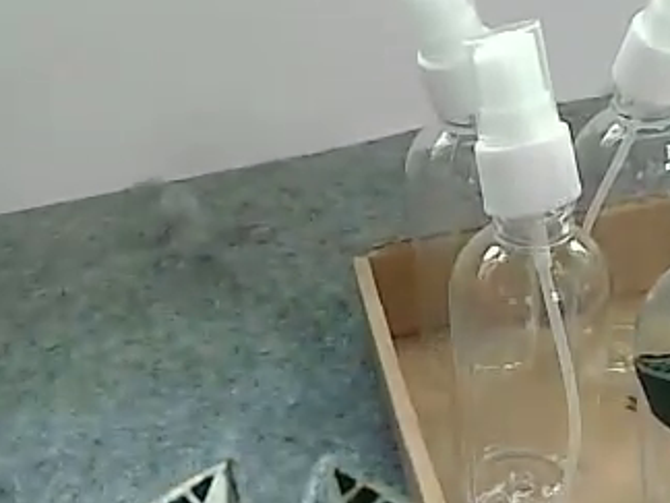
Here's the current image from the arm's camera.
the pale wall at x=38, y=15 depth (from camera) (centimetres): 42
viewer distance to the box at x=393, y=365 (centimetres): 28
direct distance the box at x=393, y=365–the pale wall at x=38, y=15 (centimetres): 25
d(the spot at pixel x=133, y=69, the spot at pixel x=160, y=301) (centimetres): 12
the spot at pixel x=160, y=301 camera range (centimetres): 39
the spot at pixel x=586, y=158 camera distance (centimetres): 29
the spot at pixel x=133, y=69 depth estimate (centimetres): 44
